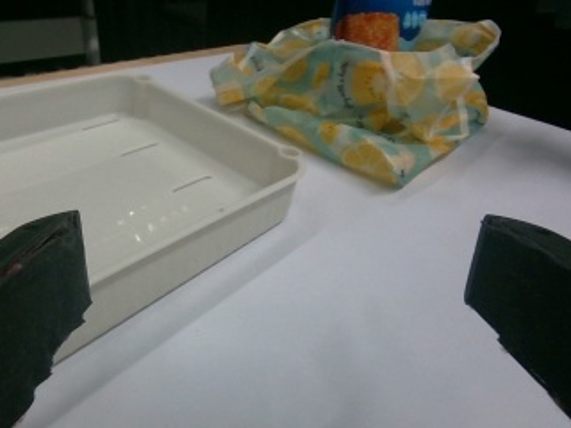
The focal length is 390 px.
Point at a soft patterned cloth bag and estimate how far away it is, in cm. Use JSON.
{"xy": [379, 107], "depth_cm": 32.9}
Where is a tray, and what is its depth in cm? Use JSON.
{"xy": [97, 147], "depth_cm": 30.8}
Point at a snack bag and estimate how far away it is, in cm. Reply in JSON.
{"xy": [379, 24], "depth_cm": 35.5}
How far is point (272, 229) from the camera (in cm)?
25.1
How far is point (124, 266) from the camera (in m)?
0.16
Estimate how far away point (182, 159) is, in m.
0.31
